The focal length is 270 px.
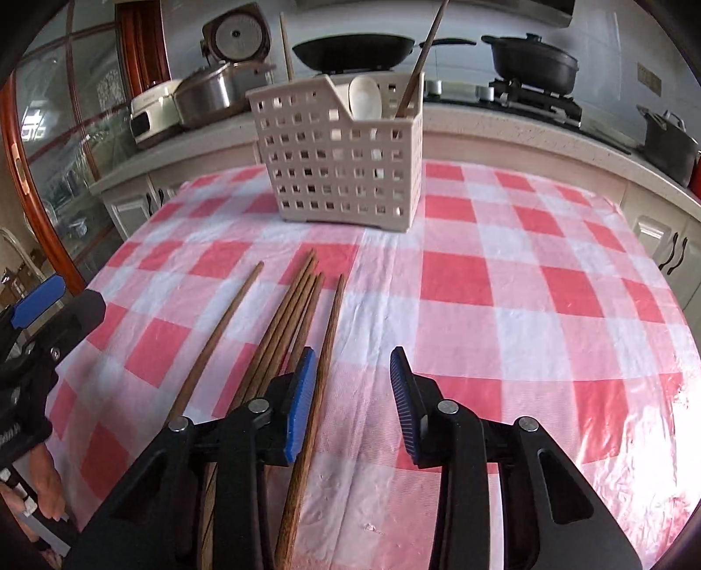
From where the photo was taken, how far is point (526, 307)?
0.570 ft

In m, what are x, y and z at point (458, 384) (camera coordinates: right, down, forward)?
(0.062, 0.055, 0.142)

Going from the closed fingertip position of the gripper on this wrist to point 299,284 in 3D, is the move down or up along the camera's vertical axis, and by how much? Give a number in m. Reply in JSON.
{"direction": "up", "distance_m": 0.040}

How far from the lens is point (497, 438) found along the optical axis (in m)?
0.07

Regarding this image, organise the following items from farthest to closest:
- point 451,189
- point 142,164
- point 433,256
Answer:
point 142,164 > point 451,189 > point 433,256

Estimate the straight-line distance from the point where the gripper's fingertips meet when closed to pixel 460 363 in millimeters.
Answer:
69

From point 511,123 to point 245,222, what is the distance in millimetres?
402

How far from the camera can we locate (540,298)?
177 millimetres

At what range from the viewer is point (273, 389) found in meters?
0.09

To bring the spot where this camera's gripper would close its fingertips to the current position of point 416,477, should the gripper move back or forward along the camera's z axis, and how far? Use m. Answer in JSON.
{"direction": "back", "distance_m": 0.021}

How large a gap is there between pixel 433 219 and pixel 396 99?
13.2cm

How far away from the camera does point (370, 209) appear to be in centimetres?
24.3

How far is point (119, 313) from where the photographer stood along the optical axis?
213mm

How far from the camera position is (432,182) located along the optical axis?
0.33 meters

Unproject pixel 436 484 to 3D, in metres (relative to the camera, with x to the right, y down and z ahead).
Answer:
(0.042, 0.096, 0.104)

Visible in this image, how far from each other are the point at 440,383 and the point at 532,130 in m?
0.40

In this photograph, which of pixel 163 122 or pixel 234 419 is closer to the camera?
pixel 234 419

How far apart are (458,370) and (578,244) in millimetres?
226

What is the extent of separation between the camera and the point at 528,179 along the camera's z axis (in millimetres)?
339

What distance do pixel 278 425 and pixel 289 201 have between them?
23.7 centimetres

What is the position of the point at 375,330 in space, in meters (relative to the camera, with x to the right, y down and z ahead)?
(0.015, 0.026, 0.175)

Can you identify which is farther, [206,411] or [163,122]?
[163,122]

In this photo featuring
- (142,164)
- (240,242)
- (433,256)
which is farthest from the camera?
(142,164)

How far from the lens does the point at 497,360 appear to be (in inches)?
5.85

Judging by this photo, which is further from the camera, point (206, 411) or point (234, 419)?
point (206, 411)

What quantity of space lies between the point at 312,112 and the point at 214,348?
20.1 cm

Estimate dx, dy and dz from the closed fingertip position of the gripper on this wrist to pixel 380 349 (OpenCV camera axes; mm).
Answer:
(17, 0, 36)
